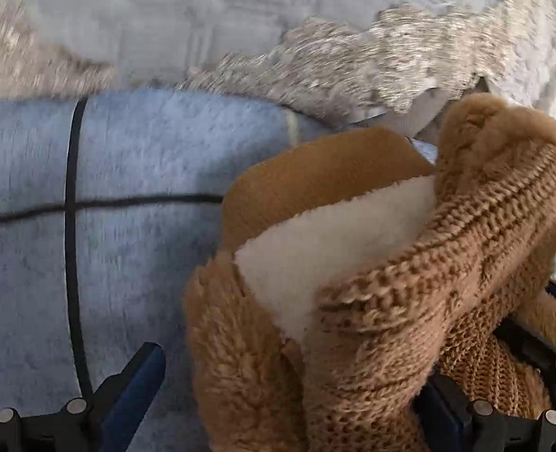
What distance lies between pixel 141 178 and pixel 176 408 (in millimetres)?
141

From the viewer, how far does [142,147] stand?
0.181 meters

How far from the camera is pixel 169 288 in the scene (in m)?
0.157

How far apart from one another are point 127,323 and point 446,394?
0.153 meters

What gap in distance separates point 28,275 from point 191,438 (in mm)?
132

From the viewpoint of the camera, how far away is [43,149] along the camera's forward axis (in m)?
0.146

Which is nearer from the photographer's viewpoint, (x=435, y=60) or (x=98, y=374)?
(x=98, y=374)

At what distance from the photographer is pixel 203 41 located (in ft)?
0.572

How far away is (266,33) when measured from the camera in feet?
0.590

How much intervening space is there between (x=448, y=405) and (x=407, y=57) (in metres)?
0.257

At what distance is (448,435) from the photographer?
0.179 ft

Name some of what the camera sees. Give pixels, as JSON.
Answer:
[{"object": "blue checked blanket", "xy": [21, 244]}]

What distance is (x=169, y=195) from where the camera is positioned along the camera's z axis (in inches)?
7.06

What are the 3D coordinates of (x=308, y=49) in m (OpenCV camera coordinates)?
(0.024, -0.137, 0.195)

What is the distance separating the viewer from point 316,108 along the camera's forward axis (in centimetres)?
25.3

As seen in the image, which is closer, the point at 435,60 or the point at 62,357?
the point at 62,357

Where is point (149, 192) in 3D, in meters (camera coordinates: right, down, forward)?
(-0.082, -0.023, 0.174)

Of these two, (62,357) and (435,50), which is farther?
(435,50)
